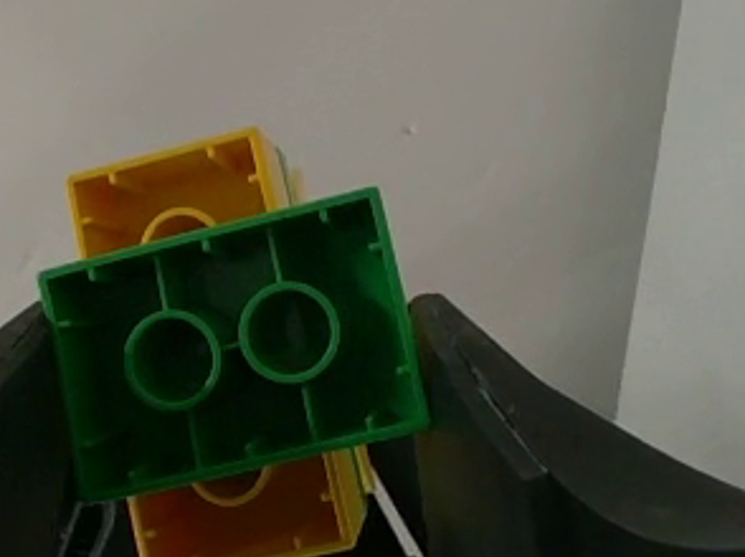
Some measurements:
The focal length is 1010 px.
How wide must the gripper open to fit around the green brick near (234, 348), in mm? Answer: 31 mm
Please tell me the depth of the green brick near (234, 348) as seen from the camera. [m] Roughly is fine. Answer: 0.13 m
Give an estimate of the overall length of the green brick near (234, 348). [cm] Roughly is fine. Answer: 5 cm
